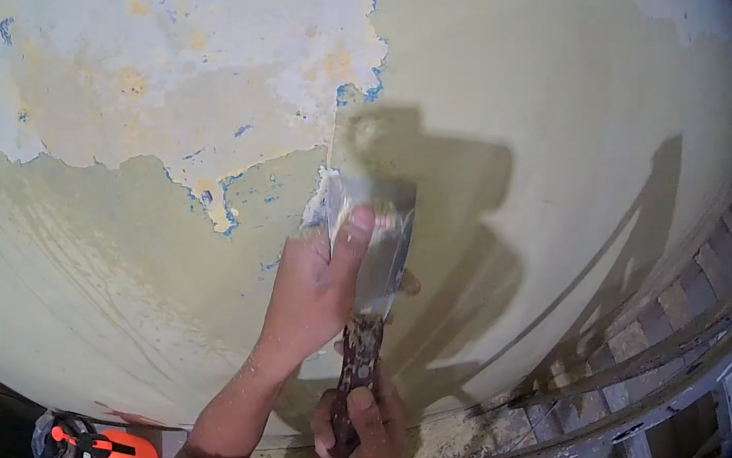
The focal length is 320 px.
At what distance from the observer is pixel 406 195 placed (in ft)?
0.732

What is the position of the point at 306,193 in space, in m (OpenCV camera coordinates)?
(-0.040, -0.024, 0.213)

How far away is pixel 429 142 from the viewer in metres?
0.208

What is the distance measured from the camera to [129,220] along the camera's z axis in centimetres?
18.7

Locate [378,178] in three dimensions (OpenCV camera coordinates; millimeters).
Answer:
(9, -34, 214)

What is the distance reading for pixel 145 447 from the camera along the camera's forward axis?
0.512 metres

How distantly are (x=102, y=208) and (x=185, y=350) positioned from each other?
0.242 metres

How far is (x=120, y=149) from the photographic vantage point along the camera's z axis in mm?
148

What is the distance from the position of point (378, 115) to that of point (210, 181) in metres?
0.115

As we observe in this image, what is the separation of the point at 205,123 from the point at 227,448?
0.298 metres

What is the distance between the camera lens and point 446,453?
1.168m

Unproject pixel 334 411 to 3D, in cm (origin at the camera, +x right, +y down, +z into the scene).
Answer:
(-1.7, 13.3, 20.5)

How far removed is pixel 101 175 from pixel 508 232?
36.2 cm

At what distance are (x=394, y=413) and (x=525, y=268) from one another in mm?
265

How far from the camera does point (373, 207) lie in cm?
21.6

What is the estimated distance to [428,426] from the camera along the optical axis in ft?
4.076

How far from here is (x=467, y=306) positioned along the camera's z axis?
0.407 meters
